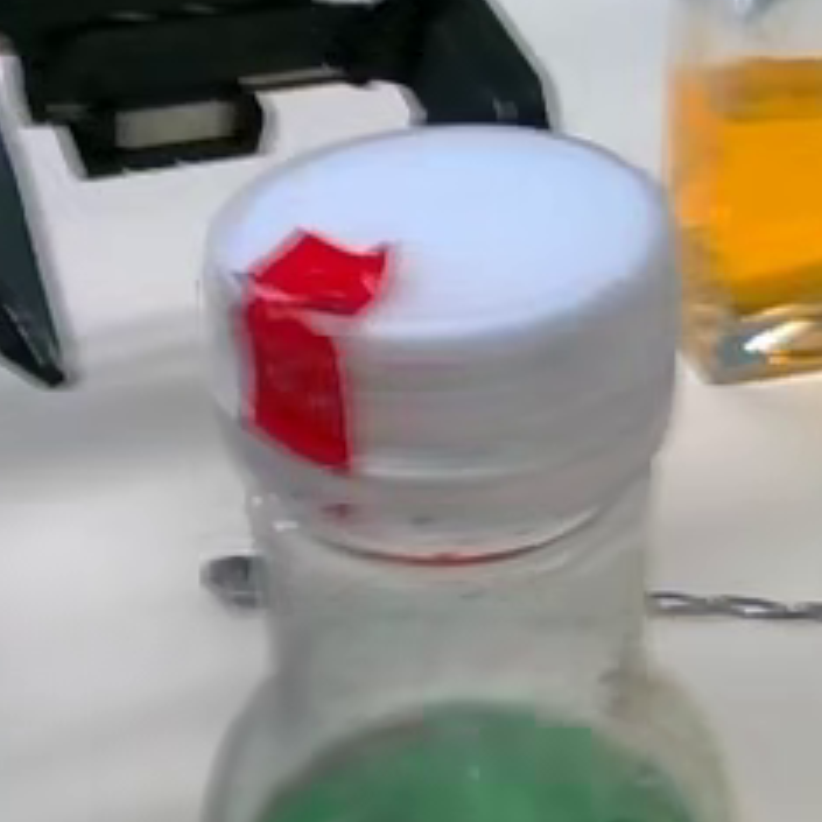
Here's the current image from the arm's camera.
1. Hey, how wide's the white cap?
3.6 cm
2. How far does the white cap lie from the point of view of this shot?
9.7 cm
